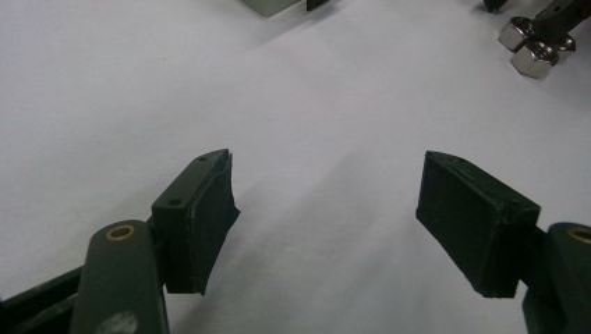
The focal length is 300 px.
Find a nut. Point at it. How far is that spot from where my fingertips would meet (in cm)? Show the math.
Where the fingertips would meet: at (322, 172), depth ≈ 11.2 cm
Nut: at (534, 59), depth ≈ 18.0 cm
Ahead = object depth - fingertip depth = 18.0 - 11.2 = 6.8 cm
Right of the fingertips ≈ 13.4 cm
Down from the fingertips ≈ -6.7 cm
Total distance = sqrt(ahead^2 + right^2 + down^2) = sqrt(6.8^2 + 13.4^2 + (-6.7)^2) = 16.5 cm
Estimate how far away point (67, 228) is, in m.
0.106
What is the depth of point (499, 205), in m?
0.064
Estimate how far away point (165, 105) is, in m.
0.136
